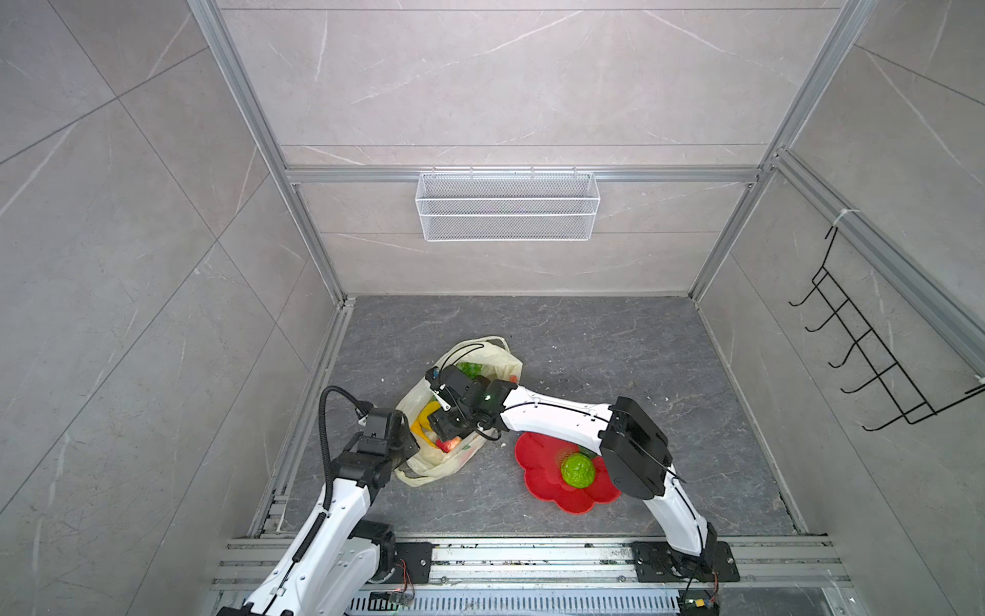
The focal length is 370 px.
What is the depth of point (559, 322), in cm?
116.3
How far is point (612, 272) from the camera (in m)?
1.211
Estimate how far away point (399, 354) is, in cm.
108.6
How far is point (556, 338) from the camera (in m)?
1.123
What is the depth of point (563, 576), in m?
0.741
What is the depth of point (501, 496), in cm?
83.7
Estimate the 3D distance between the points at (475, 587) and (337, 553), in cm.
34.4
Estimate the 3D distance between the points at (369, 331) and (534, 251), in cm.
56.1
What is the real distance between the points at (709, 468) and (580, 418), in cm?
53.2
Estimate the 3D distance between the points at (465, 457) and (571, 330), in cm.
50.8
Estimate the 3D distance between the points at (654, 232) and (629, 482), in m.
0.792
